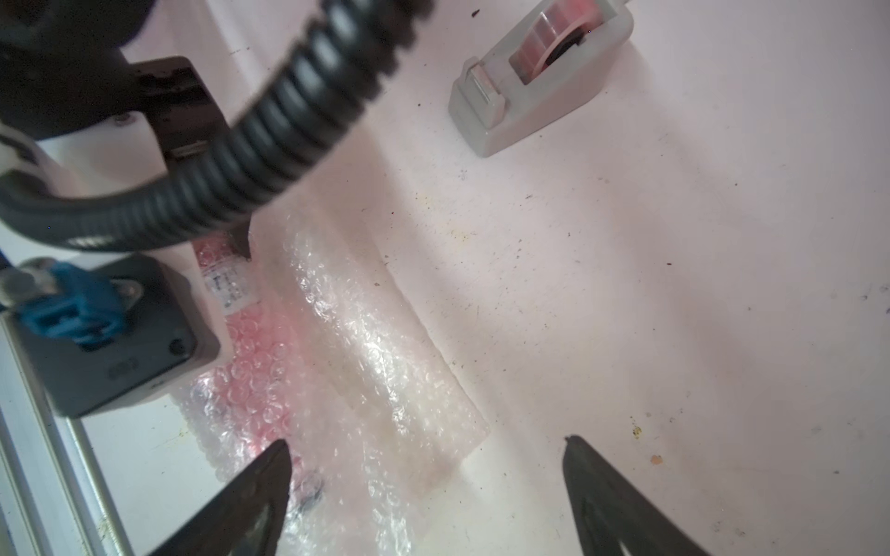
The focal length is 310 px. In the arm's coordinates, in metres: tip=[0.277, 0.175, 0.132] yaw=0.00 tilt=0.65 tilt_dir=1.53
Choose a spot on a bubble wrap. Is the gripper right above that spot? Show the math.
Bubble wrap: at (338, 379)
Where the gripper would land: (429, 390)
Error right in the picture: about -0.063 m
Error up in the picture: about 0.007 m
Picture right, in the arm's axes = (cos(yaw), sin(yaw)) = (cos(0.00), sin(0.00)) = (1.000, 0.000)
Picture up, in the arm's axes = (-sin(yaw), cos(yaw)) = (0.000, 1.000)
Move = error right * picture right + error up * picture up = -0.063 * (1.000, 0.000) + 0.007 * (0.000, 1.000) = (-0.063, 0.007) m
Goal = tip + move = (0.277, 0.175) + (-0.063, 0.007) = (0.214, 0.182) m
Length of the move = sqrt((-0.063)^2 + 0.007^2) = 0.063 m
Lined up (within 0.02 m)? 0.063 >= 0.02, so no
